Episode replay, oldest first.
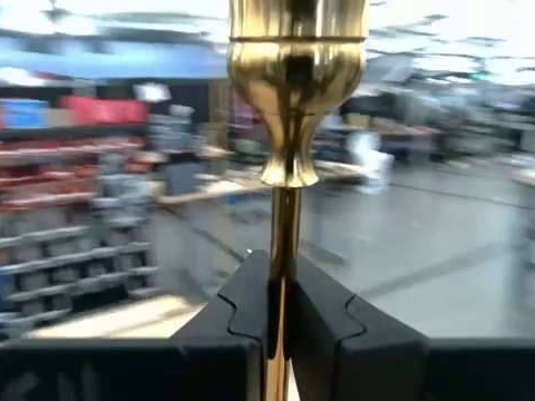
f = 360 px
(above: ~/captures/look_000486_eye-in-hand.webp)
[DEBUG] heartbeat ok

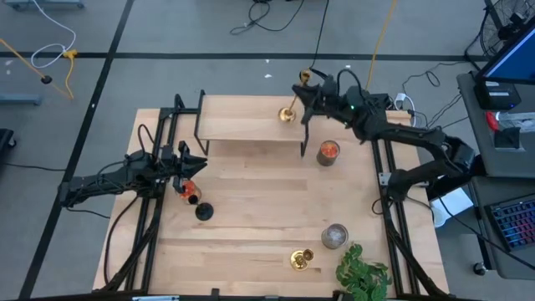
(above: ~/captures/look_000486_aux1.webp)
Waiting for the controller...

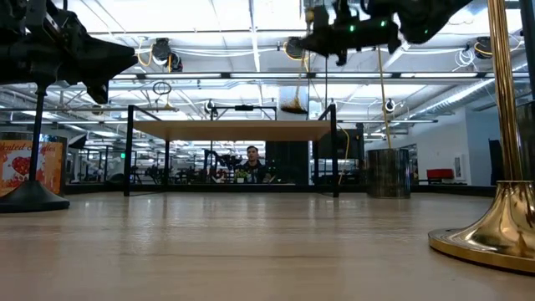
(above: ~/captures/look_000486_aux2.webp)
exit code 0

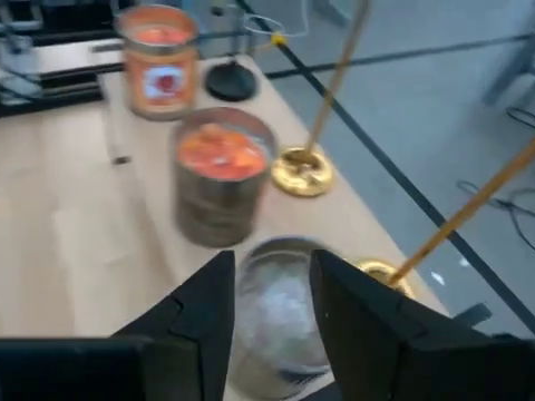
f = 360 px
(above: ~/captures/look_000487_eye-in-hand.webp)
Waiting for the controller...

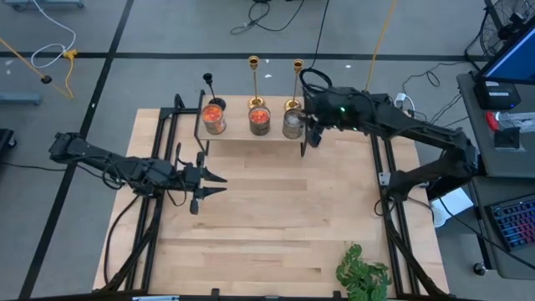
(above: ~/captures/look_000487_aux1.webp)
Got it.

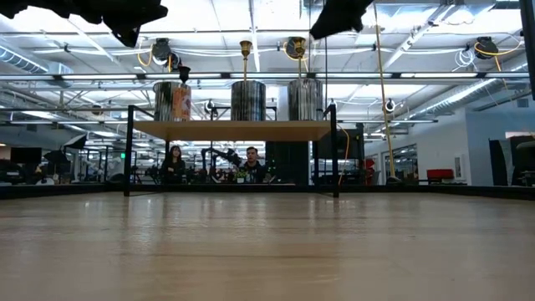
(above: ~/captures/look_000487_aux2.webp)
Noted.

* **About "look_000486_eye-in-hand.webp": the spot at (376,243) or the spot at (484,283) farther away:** spot at (376,243)
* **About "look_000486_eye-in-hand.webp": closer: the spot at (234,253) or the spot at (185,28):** spot at (234,253)
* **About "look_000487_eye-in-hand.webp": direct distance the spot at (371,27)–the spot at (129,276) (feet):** 10
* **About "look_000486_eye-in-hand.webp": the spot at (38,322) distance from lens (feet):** 6
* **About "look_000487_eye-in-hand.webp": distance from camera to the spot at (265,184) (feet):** 1
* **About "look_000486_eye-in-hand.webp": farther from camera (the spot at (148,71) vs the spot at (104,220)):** spot at (148,71)
